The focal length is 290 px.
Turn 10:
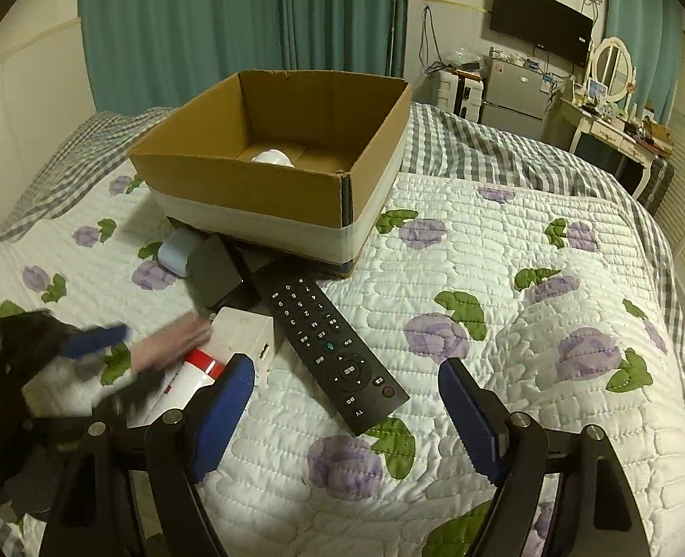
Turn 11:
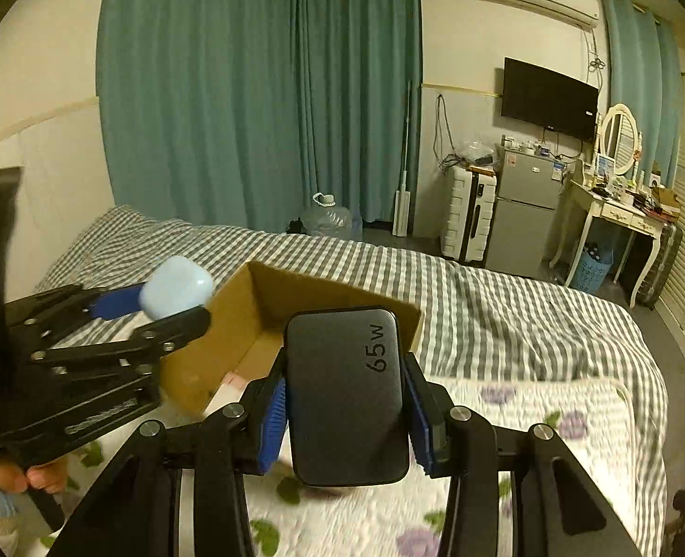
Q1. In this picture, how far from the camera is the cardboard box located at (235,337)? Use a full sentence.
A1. Measured from the camera, the cardboard box located at (235,337) is 349mm away.

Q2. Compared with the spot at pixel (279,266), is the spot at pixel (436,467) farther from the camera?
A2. no

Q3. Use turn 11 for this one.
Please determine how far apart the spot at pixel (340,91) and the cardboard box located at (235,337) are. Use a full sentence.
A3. The real-world distance between the spot at pixel (340,91) and the cardboard box located at (235,337) is approximately 2117mm.

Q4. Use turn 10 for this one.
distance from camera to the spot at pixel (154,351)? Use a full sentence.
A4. The camera sees the spot at pixel (154,351) at a depth of 171mm.

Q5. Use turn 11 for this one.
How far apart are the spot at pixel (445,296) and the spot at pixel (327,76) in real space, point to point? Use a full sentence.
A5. Between the spot at pixel (445,296) and the spot at pixel (327,76), the distance is 2089mm.

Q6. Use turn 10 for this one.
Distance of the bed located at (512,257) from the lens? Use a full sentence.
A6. In camera coordinates, the bed located at (512,257) has a depth of 247mm.

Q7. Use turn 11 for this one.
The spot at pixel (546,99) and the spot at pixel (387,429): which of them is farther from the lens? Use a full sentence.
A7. When the spot at pixel (546,99) and the spot at pixel (387,429) are compared by camera distance, the farther is the spot at pixel (546,99).

